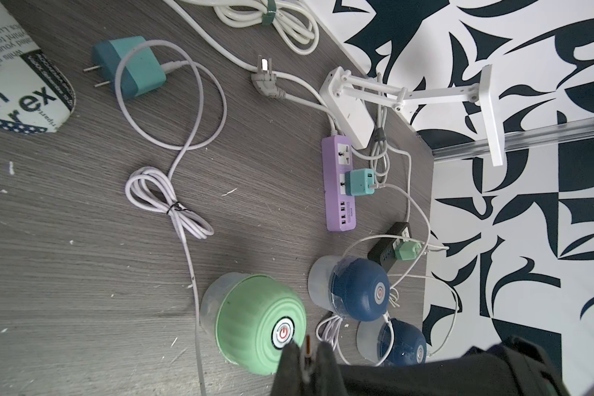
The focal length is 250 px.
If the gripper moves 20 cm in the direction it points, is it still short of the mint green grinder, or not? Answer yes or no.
No.
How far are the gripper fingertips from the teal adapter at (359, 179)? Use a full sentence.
From the end effector fingertips to the teal adapter at (359, 179) it is 35.8 cm.
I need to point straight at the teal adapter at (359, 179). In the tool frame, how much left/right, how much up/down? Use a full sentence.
The in-plane displacement from the gripper axis to the teal adapter at (359, 179) amounts to 9.6 cm to the right and 5.0 cm down.
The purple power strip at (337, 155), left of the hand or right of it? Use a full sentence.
With the gripper as reference, the purple power strip sits to the right.
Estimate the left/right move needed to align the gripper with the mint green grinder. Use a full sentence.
To line the gripper up with the mint green grinder, it needs to move 4.5 cm to the left.
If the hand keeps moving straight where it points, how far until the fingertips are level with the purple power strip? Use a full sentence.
The forward distance from the fingertips along the gripper's axis to the purple power strip is 37.1 cm.
